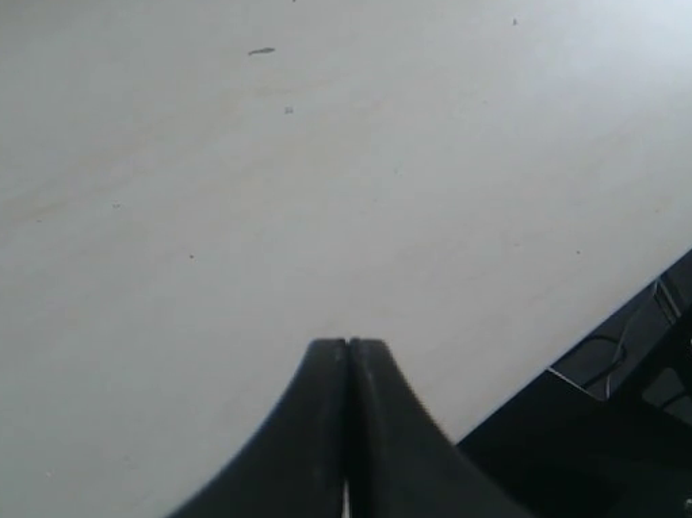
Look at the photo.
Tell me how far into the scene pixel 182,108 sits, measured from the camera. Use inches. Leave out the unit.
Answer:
12.2
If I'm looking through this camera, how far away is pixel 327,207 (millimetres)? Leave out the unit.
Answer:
327
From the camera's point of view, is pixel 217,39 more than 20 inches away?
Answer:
no
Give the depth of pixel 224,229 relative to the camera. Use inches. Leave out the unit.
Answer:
12.2
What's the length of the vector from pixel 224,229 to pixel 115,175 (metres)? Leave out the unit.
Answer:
0.053
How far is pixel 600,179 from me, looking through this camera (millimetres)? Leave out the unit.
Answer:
380
